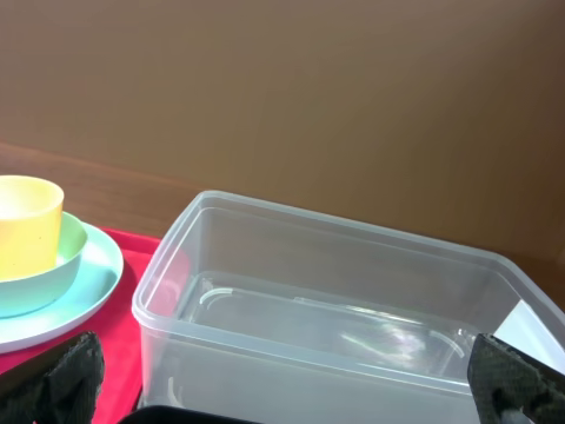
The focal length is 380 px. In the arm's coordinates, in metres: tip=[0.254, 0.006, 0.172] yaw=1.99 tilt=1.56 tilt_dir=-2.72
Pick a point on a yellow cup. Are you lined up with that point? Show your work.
Yellow cup: pixel (2, 207)
Spot straight below the gripper: below the picture
Gap right in the picture ≈ -0.211 m
Gap up in the picture ≈ 0.202 m
Picture right, in the arm's axes = (cos(yaw), sin(yaw)) = (cos(1.99), sin(1.99)) = (-0.407, 0.913)
Picture up, in the arm's axes = (-sin(yaw), cos(yaw)) = (-0.913, -0.407)
Move = gap right × picture right + gap up × picture up = -0.211 × (-0.407, 0.913) + 0.202 × (-0.913, -0.407) = (-0.099, -0.275) m
New position = tip + move = (0.254, 0.006) + (-0.099, -0.275) = (0.155, -0.269) m
Distance to move = √((-0.099)² + (-0.275)²) = 0.292 m
Lined up (within 0.02 m)? 0.292 ≥ 0.02, so no
